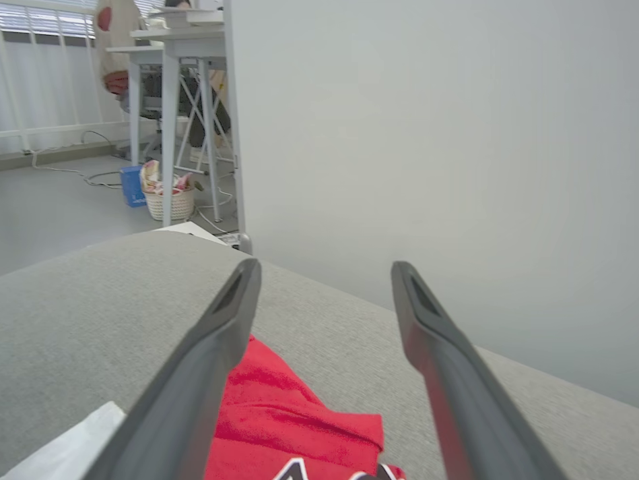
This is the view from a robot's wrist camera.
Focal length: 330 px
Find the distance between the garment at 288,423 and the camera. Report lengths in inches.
9.2 in.
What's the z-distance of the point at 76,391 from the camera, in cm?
29.4 cm.
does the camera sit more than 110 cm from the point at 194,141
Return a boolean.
True
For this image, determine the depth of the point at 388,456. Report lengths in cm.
25.3 cm.
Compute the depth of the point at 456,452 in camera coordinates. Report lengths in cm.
6.2 cm.
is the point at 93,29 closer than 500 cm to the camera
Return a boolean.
True
